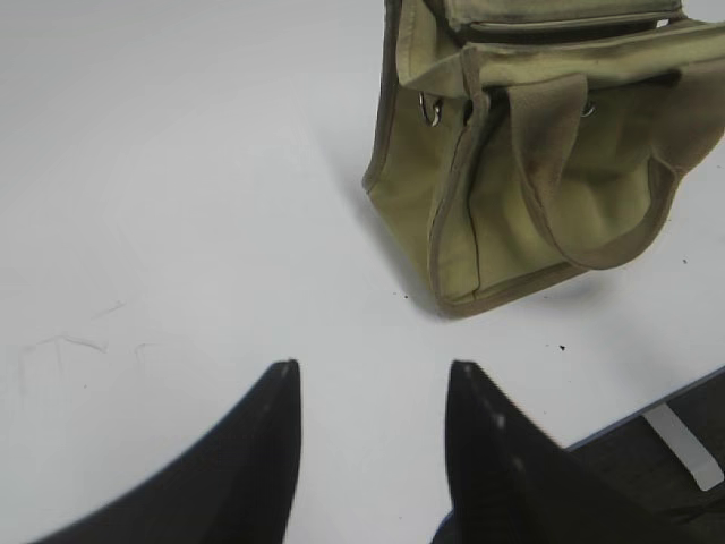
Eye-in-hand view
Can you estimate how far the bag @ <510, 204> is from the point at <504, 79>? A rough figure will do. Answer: 4 inches
